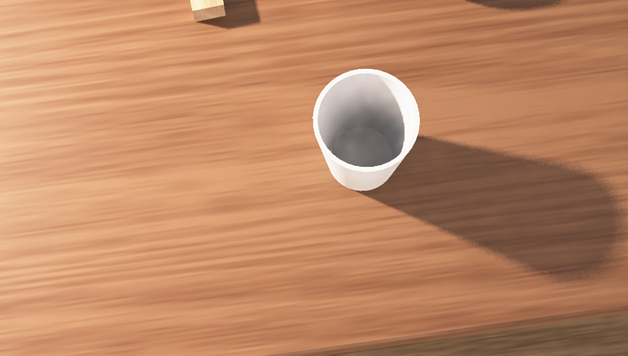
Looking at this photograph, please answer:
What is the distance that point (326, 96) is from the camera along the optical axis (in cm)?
108.5

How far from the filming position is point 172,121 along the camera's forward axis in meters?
1.181

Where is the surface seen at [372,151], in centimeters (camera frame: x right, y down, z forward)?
(4.3, -1.9, 117.2)

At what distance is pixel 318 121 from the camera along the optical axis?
42.51 inches

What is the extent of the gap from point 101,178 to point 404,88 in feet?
0.797

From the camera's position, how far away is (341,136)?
117.4 centimetres

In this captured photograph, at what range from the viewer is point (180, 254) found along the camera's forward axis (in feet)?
3.798

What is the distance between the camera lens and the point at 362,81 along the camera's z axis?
109.8 cm

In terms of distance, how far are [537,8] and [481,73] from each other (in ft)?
0.219

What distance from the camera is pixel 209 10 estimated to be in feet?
3.879

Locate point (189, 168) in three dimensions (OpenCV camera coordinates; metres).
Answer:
(-0.092, -0.007, 1.173)

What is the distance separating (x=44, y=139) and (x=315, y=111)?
0.225m

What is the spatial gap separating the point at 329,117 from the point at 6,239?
0.254 meters

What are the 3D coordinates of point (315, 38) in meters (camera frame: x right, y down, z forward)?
(0.001, -0.104, 1.197)

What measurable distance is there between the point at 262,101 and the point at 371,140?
0.283ft

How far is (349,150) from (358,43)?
0.084m

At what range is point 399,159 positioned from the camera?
1.070 meters

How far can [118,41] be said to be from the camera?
119.6 cm
